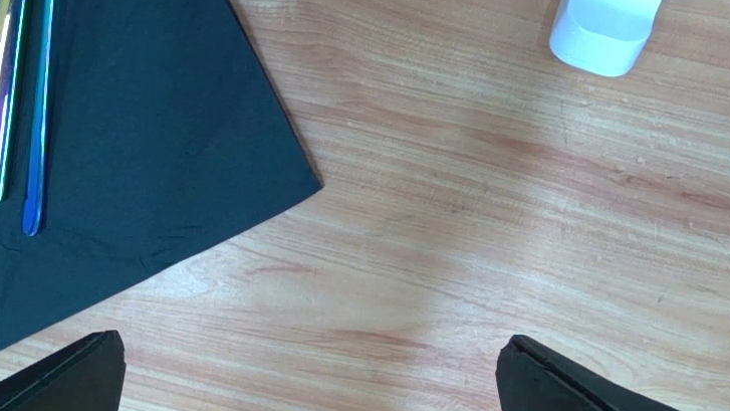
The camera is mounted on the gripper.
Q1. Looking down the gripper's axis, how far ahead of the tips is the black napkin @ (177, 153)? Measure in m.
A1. Still 0.132 m.

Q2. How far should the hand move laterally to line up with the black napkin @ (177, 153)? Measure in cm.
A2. 5.6 cm to the left.

